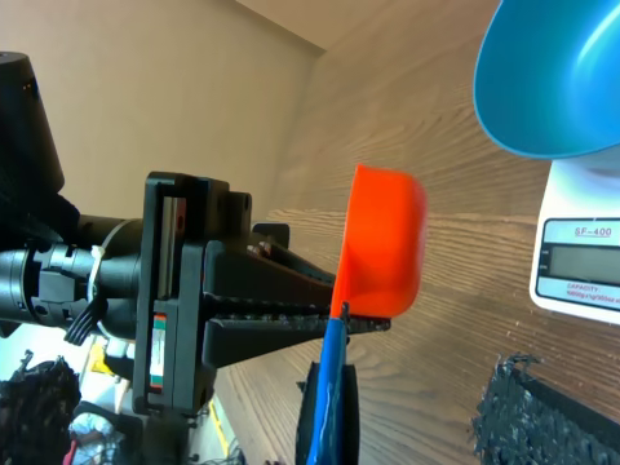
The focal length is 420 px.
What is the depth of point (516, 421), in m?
0.08
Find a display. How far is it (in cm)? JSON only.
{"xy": [588, 264], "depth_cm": 26.4}
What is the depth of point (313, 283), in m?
0.17
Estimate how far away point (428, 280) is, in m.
0.42
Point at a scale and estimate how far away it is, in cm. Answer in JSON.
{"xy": [616, 260], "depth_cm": 24.9}
